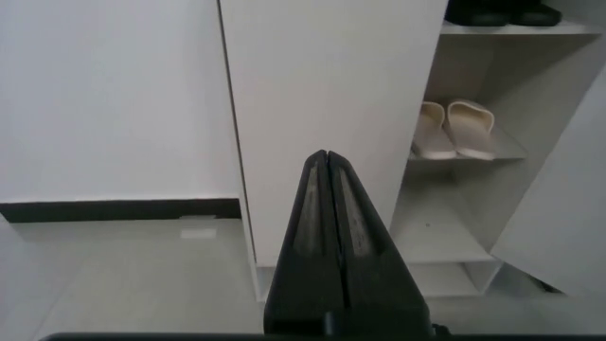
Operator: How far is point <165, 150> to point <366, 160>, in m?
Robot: My estimate is 0.476 m.
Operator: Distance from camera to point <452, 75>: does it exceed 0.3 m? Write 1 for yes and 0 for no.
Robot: 1
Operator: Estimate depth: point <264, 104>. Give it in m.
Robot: 0.382 m from the camera.
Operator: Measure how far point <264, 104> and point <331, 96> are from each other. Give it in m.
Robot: Somewhere around 0.083 m.
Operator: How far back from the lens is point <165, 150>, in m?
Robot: It's 0.694 m away.
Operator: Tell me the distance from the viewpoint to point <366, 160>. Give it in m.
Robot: Roughly 0.437 m.
